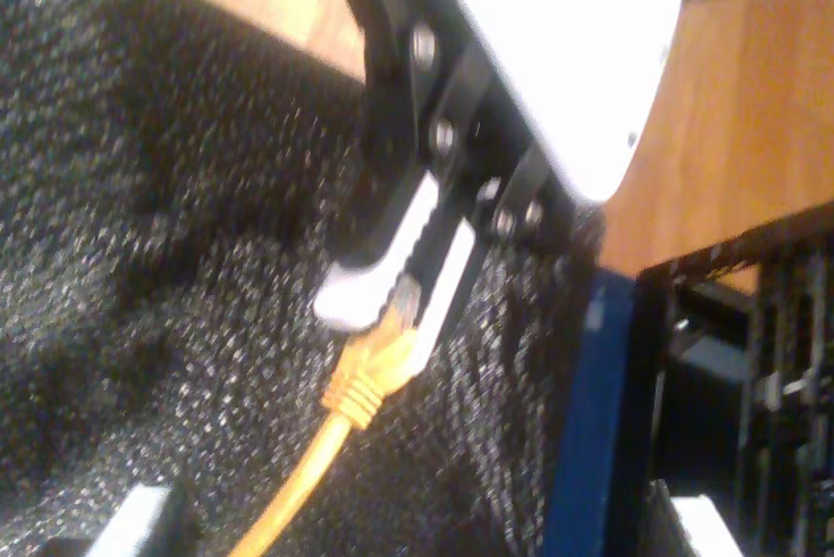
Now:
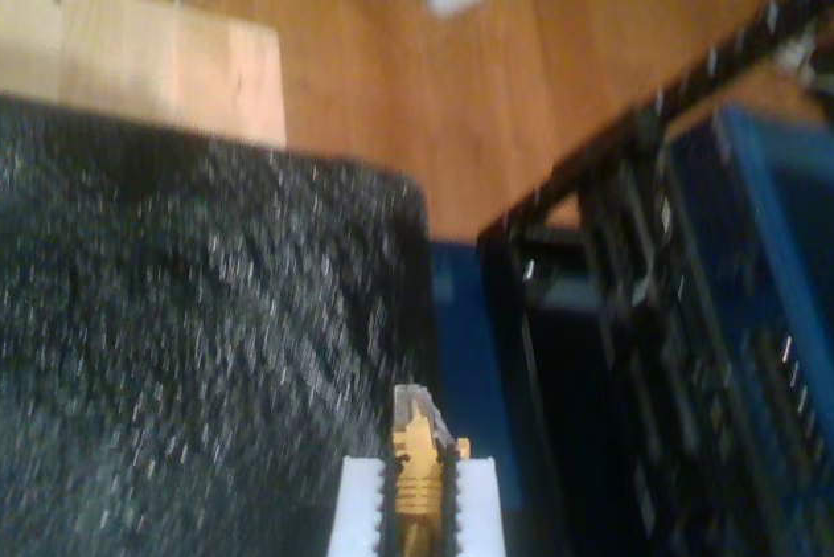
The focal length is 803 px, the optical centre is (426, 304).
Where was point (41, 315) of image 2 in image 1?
[253, 253]
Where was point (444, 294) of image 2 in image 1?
[594, 322]
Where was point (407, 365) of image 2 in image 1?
[543, 388]
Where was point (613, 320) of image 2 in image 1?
[758, 402]
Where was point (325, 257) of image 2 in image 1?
[503, 261]
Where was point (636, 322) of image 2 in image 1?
[782, 414]
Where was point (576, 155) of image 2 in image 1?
[769, 230]
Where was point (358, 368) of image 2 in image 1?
[501, 375]
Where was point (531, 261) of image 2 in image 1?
[688, 318]
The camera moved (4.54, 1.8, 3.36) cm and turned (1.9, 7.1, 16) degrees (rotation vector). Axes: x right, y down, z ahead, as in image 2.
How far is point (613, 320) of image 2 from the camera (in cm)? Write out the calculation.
In image 1: (758, 402)
Lens distortion: small
Corrected for the turn = (758, 402) rotated by (-1.9, -7.1, -16) degrees = (665, 346)
Disparity in x = 665 - 613 = 52 px
Pixels from centre = 665 - 426 = 239 px
Depth = (focal length * move right - pixels from centre * move ahead) / disparity = (803 * 4.54 - 239 * 3.36) / 52 = (3645.62 - 803.04) / 52 = 2842.58 / 52 = 54.7 cm
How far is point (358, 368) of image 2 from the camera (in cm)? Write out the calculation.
In image 1: (501, 375)
Lens distortion: small
Corrected for the turn = (501, 375) rotated by (-1.9, -7.1, -16) degrees = (423, 392)
Disparity in x = 423 - 358 = 65 px
Pixels from centre = 423 - 426 = -3 px
Depth = (focal length * move right - pixels from centre * move ahead) / disparity = (803 * 4.54 - (-3) * 3.36) / 65 = (3645.62 - (-10.08)) / 65 = 3655.7 / 65 = 56.2 cm
